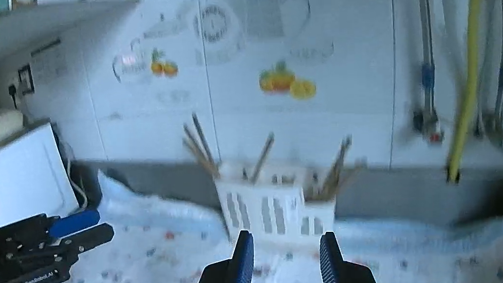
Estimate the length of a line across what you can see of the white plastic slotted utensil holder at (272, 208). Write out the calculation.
Physical span ≈ 19.0 cm
Opposite edges: (219, 199), (334, 209)
Span in the image = √((334 − 219)² + (209 − 199)²) = 115 px
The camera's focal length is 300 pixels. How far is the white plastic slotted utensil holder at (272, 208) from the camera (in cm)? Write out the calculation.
Distance = focal length × physical span ÷ span in the image = 300 × 19.0 ÷ 115 = 49.6 cm
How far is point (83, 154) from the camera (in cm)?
68.9
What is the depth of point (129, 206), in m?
0.644
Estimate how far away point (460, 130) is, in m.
0.452
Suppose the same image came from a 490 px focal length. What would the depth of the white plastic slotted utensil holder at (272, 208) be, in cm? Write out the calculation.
Distance = focal length × physical span ÷ span in the image = 490 × 19.0 ÷ 115 = 81.0 cm
